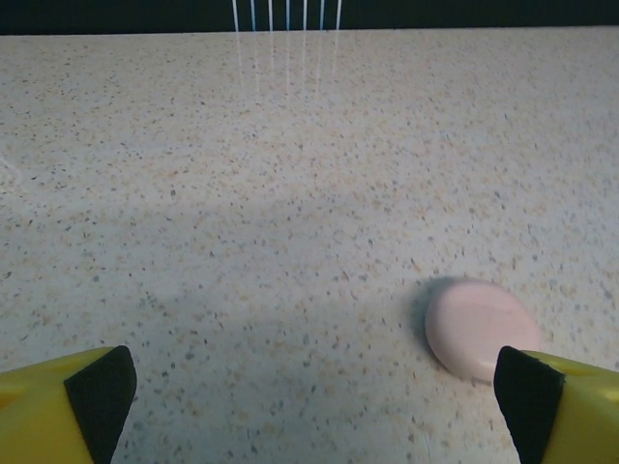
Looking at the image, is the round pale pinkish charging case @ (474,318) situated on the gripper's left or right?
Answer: right
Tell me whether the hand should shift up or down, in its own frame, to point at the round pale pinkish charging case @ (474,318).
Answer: down
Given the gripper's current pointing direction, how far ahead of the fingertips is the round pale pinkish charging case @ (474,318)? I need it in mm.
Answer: 64 millimeters
